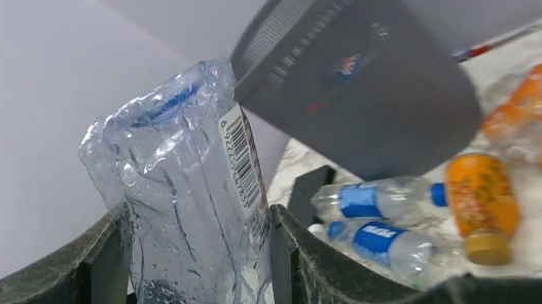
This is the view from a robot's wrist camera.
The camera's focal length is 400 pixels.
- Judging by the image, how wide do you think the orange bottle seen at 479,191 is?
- Close to 6.7 cm.
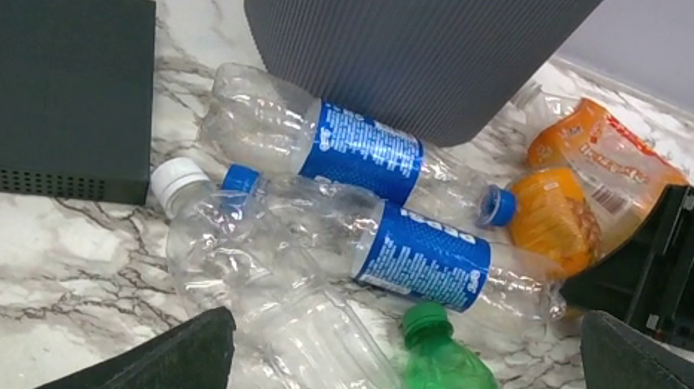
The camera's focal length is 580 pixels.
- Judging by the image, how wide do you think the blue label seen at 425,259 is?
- Close to 4.8 cm.
